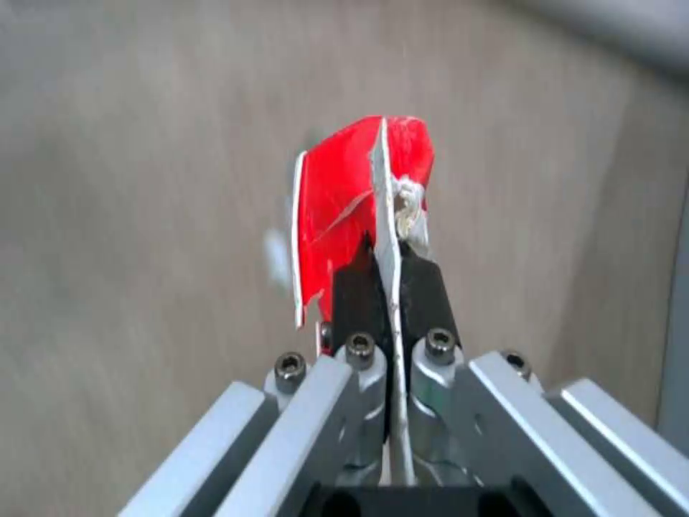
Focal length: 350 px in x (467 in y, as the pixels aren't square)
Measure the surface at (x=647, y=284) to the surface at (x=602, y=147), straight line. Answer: 26.5 cm.
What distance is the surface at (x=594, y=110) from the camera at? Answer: 76.2 cm.
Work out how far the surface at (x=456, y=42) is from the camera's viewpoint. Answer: 84.8 cm.
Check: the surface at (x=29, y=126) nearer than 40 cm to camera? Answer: No.
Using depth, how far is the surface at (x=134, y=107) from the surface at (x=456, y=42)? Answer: 70.6 cm.
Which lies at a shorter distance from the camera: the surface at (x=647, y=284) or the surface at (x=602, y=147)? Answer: The surface at (x=647, y=284).
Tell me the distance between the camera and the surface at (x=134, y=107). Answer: 59.3 cm.
